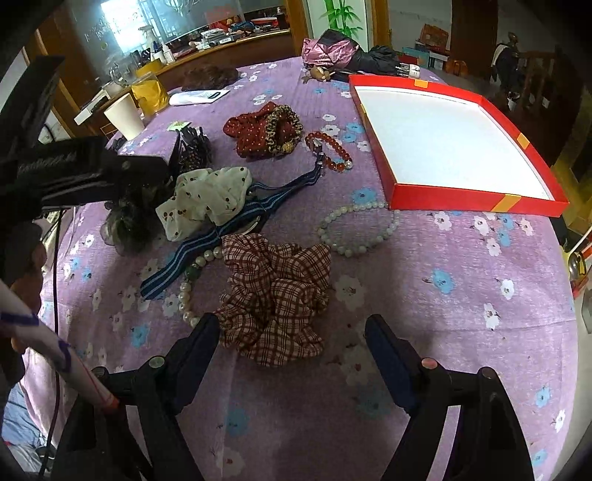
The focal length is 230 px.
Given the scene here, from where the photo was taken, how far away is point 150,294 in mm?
177

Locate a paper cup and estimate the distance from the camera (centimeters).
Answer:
[124,115], 32.5 centimeters

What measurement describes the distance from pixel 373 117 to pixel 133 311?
0.350 m

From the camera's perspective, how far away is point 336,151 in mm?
226

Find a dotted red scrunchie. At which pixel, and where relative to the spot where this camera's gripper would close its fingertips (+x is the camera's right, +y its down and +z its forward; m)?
(252, 131), offset (-0.044, -0.169, 0.087)

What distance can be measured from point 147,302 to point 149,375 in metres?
0.142

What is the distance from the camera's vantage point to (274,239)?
0.607ft

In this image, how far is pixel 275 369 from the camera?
13.8 centimetres

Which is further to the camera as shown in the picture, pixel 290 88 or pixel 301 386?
pixel 290 88

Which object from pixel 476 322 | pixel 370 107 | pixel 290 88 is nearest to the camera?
pixel 476 322

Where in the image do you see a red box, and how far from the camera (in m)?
[459, 194], 0.147 m

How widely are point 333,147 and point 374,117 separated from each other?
0.272 feet

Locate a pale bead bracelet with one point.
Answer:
(357, 228)

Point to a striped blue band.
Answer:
(222, 229)

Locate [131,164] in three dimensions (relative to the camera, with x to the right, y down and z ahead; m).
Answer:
(-0.100, -0.056, 0.107)

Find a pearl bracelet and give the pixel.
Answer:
(187, 286)

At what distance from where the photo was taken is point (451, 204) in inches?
6.31

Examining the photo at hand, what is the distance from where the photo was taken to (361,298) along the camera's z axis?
0.151 m

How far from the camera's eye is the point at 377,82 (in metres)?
0.272

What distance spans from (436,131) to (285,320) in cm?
28.4

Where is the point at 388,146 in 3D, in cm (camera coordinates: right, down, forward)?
(10.4, -11.7, 20.9)

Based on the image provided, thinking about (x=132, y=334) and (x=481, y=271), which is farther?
(x=132, y=334)

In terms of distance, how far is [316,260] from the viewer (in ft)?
0.449
